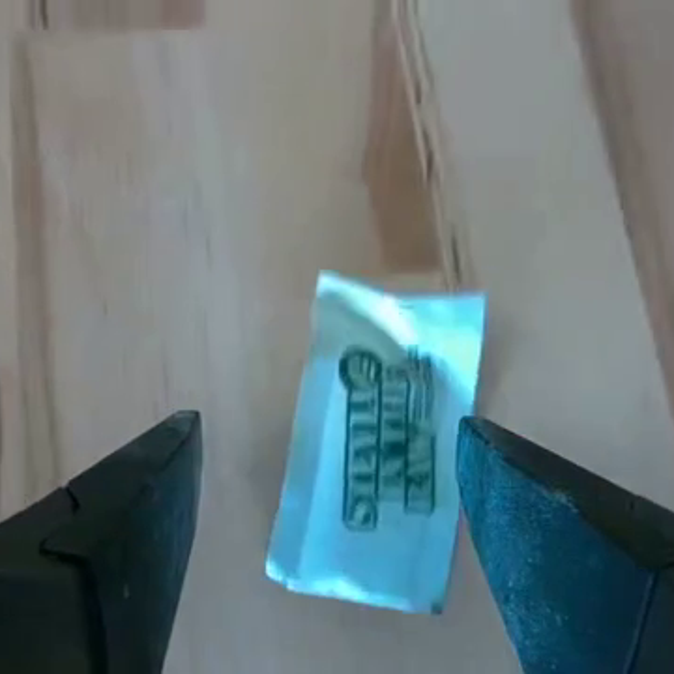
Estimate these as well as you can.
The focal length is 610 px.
| depth of the lone Stevia packet at (382, 444) | 12 cm |
| TCP lateral offset to the lone Stevia packet at (382, 444) | 1 cm right |
